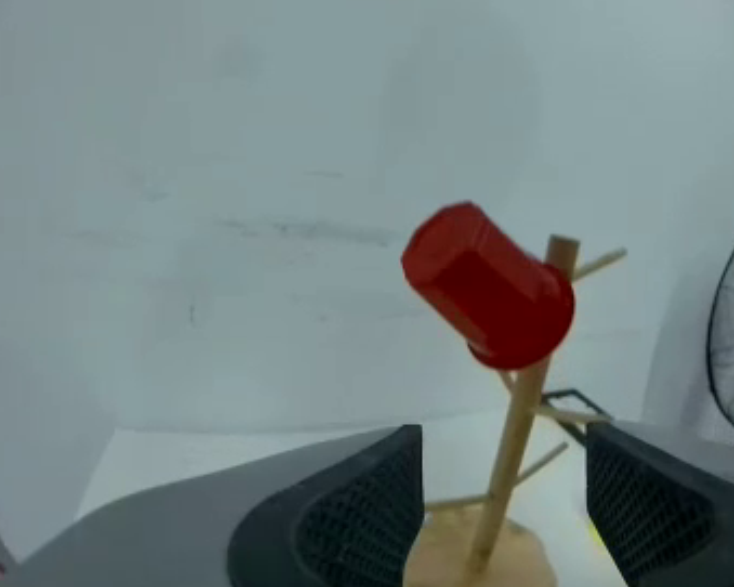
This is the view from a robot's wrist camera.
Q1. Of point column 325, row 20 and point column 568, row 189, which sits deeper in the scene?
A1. Point column 568, row 189.

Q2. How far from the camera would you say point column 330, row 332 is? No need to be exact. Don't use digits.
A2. Eighteen inches.

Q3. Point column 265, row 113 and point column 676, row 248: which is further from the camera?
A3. Point column 676, row 248.

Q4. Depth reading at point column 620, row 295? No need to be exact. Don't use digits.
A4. Twenty-two inches.

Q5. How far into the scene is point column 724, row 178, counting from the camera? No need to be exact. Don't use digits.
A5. Twenty-one inches.

